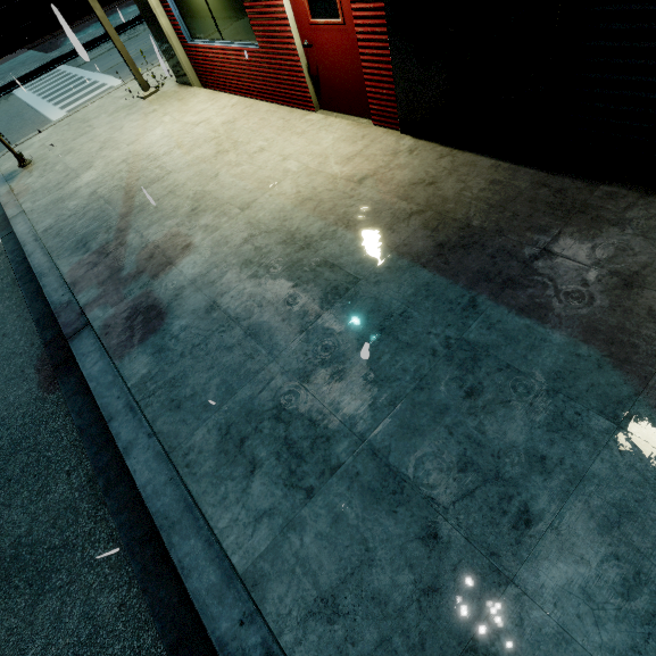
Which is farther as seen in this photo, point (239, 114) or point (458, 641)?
point (239, 114)

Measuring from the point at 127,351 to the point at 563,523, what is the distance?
4.39 meters

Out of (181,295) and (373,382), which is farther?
(181,295)

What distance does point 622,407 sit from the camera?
8.03 feet

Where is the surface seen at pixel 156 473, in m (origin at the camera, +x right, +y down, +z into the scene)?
(-1.48, 1.26, 3.18)

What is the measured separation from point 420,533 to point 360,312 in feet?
6.54

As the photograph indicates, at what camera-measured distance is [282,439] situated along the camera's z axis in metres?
3.05

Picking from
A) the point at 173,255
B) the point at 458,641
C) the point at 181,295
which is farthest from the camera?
the point at 173,255

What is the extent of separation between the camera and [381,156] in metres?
5.22

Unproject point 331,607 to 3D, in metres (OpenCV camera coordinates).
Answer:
(0.02, 1.77, 2.27)

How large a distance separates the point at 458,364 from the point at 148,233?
5075 mm

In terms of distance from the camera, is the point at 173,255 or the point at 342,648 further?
the point at 173,255

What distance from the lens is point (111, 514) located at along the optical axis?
3.32 meters

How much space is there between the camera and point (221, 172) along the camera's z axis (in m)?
6.33

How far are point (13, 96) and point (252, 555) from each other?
2382 cm

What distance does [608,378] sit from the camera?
2586mm

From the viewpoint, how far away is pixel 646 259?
306 cm

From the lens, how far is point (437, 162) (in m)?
4.76

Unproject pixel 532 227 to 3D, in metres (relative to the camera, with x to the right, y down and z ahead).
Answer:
(2.08, -1.01, 3.63)

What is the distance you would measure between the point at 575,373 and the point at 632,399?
1.22 ft

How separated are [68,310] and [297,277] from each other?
3291 millimetres

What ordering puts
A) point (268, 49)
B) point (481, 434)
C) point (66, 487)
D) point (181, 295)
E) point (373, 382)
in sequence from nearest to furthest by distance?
point (481, 434) < point (373, 382) < point (66, 487) < point (181, 295) < point (268, 49)

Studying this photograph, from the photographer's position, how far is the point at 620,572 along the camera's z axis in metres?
1.97
